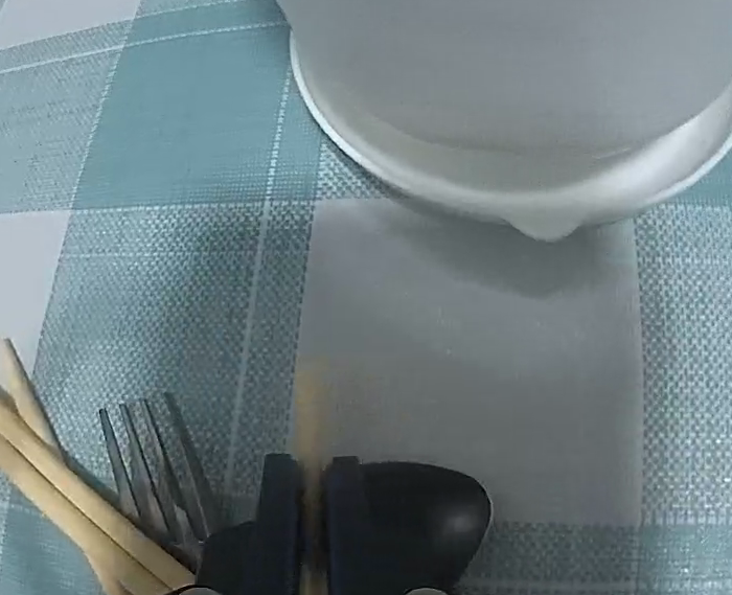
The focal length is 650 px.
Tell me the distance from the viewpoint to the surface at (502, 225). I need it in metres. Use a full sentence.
The distance from the camera to the surface at (502, 225) is 0.142m.

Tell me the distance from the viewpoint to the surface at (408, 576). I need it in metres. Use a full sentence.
The distance from the camera to the surface at (408, 576) is 0.086m.

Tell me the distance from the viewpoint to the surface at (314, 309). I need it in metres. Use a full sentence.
The distance from the camera to the surface at (314, 309) is 0.142m.

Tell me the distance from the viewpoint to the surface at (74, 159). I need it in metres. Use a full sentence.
The distance from the camera to the surface at (74, 159) is 0.172m.

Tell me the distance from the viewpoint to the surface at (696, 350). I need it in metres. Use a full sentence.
The distance from the camera to the surface at (696, 350) is 0.124m.

